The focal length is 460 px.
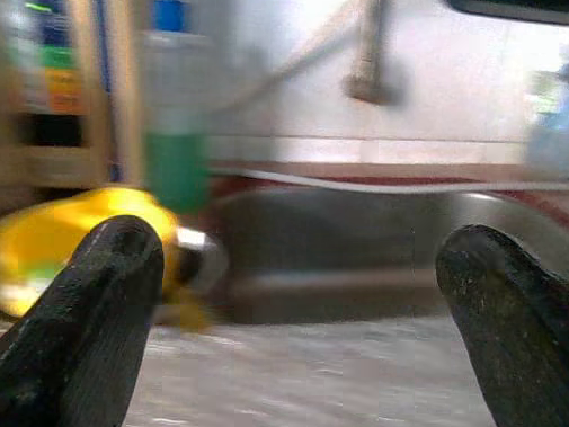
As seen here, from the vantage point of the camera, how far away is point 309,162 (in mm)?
657

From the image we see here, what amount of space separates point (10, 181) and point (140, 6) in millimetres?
197

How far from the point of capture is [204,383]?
0.741 feet

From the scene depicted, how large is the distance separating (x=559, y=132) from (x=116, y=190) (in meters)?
0.547

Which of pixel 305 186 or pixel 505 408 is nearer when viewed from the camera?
pixel 505 408

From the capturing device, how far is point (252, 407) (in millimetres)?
215

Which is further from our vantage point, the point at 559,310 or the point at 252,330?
the point at 252,330

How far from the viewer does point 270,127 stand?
634mm

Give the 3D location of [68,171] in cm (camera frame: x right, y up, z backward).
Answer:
(-21.2, 4.1, -43.9)

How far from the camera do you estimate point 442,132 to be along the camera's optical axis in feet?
2.220

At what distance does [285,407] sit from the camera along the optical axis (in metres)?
0.216

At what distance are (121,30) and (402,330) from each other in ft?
1.119

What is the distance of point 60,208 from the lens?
0.328 metres

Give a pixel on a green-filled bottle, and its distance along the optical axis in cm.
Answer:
(177, 115), 42.6 cm

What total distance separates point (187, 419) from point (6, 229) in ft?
0.571

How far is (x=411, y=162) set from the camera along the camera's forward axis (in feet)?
2.251

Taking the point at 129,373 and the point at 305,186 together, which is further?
the point at 305,186

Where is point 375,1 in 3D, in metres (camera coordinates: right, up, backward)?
(0.118, 0.273, -0.586)
